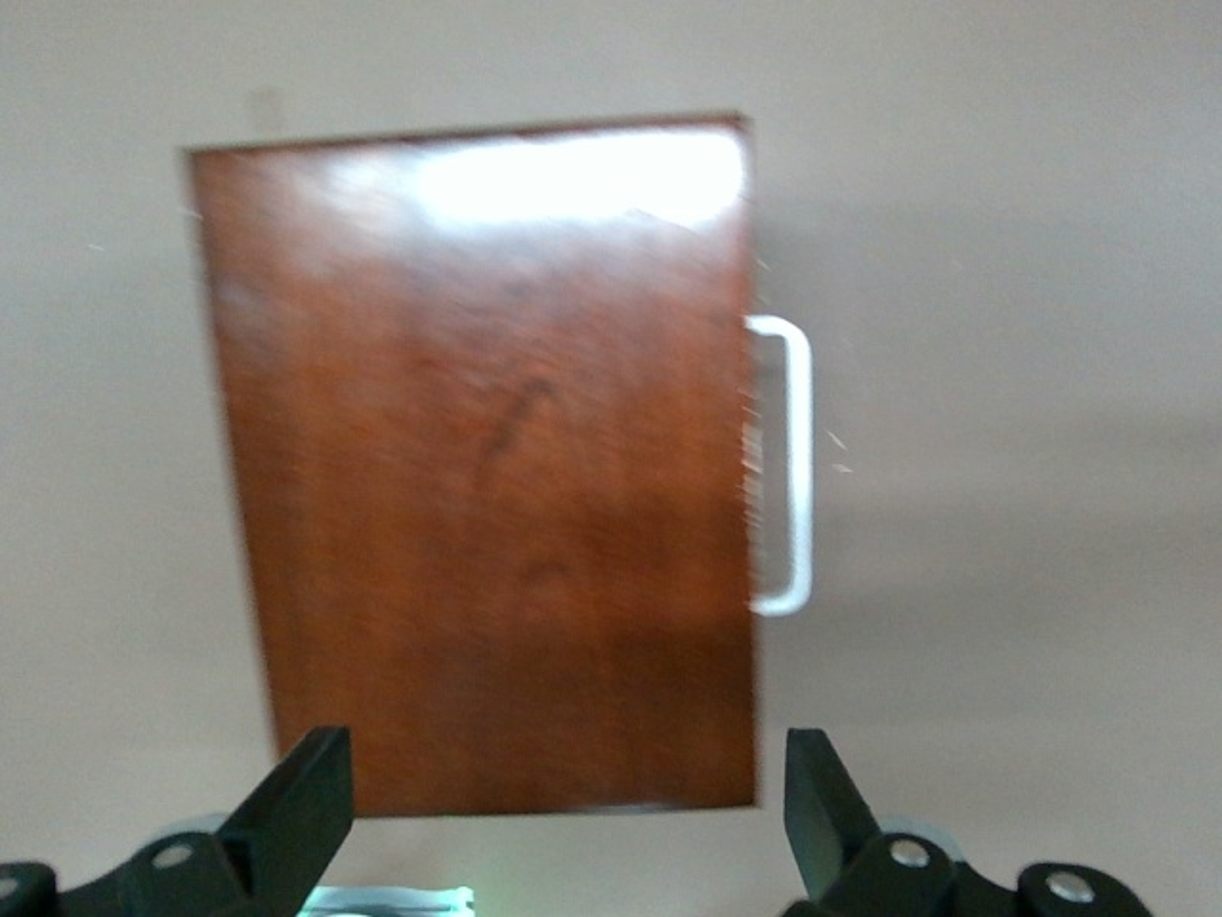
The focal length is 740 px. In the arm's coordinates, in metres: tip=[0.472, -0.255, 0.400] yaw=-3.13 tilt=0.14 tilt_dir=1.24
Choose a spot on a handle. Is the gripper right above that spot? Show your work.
Handle: at (778, 602)
Going straight down, the gripper lands at: (614, 506)
Offset right in the picture ≈ 0.116 m
Offset up in the picture ≈ -0.137 m
Picture right, in the arm's axes = (cos(yaw), sin(yaw)) = (cos(-3.13), sin(-3.13)) = (-1.000, -0.012)
Picture up, in the arm's axes = (-sin(yaw), cos(yaw)) = (0.012, -1.000)
Move = offset right × picture right + offset up × picture up = 0.116 × (-1.000, -0.012) + (-0.137) × (0.012, -1.000) = (-0.118, 0.136) m
Goal = tip + move = (0.472, -0.255) + (-0.118, 0.136) = (0.354, -0.119) m
Distance to move = √((-0.118)² + 0.136²) = 0.180 m
Lined up (within 0.02 m)? 0.180 ≥ 0.02, so no
